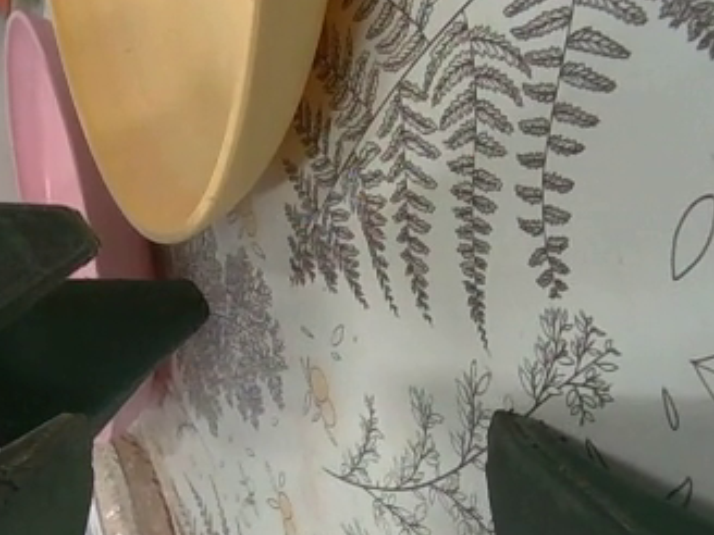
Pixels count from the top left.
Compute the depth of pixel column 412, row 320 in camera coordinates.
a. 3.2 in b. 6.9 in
b
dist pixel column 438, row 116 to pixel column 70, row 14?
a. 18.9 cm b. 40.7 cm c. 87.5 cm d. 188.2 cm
a
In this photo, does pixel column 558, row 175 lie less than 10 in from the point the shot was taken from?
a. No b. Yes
b
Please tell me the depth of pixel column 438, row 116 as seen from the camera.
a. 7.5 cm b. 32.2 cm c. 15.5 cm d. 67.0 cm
c
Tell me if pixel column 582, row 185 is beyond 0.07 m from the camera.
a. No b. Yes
b
